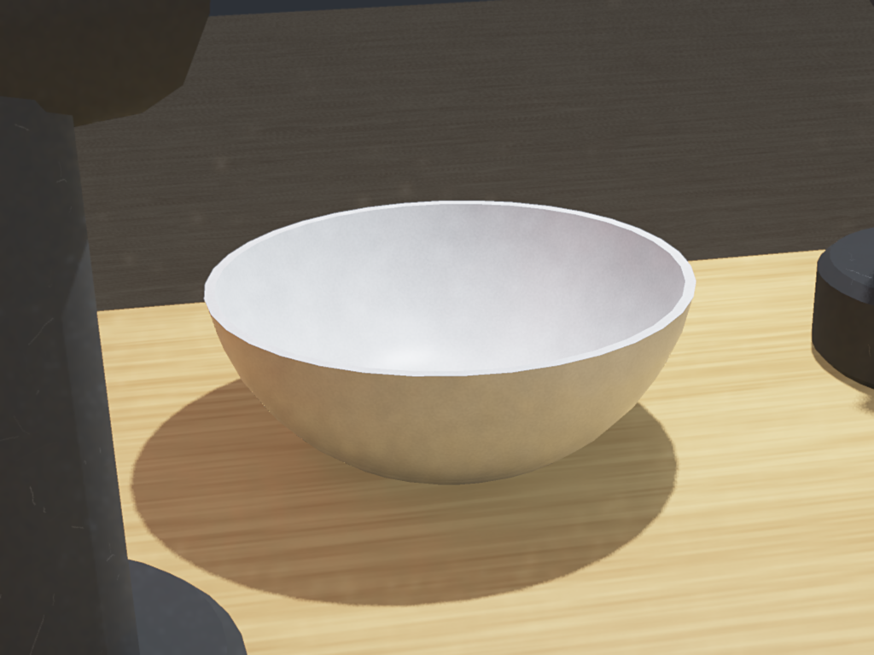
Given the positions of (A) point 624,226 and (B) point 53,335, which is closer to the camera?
(B) point 53,335

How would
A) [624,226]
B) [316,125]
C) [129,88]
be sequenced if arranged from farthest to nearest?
1. [316,125]
2. [624,226]
3. [129,88]

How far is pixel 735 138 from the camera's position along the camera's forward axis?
9.925ft

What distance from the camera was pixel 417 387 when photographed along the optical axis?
0.368m

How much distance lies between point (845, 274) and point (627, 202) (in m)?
2.180

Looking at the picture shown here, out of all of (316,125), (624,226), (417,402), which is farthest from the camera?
(316,125)

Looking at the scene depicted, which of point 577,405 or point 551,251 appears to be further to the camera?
point 551,251

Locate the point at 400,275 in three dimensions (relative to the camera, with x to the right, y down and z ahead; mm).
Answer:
(-13, -18, 497)

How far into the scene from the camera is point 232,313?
1.448ft

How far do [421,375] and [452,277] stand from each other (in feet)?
0.449

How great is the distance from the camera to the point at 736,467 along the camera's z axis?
0.429m

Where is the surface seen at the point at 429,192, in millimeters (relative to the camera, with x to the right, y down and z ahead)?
(-14, -258, 2727)

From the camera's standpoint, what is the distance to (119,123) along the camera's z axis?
128.93 inches

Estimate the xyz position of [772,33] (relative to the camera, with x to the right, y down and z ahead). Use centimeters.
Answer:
(94.3, -82.8, 403.1)

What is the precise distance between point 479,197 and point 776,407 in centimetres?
223.9

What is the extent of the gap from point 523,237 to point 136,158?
261.0cm

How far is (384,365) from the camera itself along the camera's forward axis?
48.4 centimetres

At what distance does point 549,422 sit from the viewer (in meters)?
0.383

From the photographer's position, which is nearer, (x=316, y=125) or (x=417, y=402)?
(x=417, y=402)

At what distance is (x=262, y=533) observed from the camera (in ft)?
1.315

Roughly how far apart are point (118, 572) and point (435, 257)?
246 millimetres

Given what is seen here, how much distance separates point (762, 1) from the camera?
14.768 feet

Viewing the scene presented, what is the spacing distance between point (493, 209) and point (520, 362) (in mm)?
55
